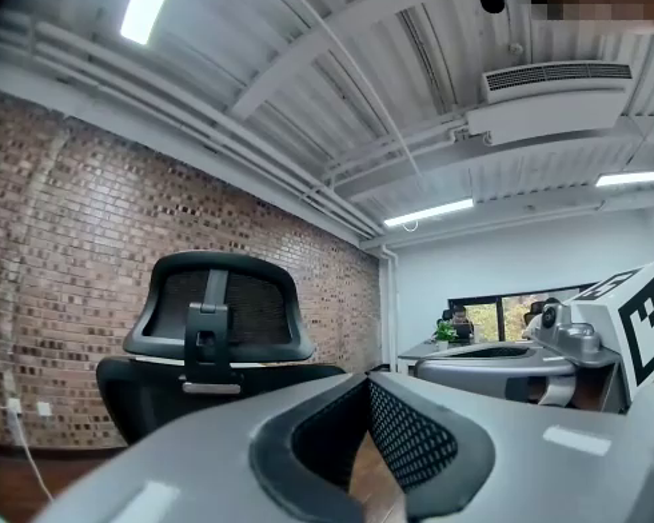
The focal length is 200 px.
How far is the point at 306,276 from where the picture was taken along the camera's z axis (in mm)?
2533

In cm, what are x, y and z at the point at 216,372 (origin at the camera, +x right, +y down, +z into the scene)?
(-17.4, 16.4, 27.1)

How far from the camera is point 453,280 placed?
307.2 centimetres

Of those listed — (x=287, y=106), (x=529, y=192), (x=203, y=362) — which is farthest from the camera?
(x=529, y=192)

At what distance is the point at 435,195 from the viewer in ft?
8.935

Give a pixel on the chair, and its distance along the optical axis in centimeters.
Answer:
(215,326), 29.3 centimeters

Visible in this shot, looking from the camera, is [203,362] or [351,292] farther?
[351,292]

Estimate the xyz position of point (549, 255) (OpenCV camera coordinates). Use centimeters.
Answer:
(361.8, -18.5, 210.6)

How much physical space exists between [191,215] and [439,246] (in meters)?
3.650

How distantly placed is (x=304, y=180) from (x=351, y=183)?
0.661 m

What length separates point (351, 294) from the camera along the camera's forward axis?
10.557ft

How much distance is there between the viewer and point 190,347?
0.267 m

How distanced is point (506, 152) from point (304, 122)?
2006mm

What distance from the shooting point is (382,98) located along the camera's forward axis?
146.3 centimetres

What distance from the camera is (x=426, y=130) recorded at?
4.841 feet

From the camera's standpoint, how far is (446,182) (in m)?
2.395

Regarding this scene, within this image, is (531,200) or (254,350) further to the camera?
(531,200)

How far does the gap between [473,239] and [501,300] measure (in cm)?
120.5
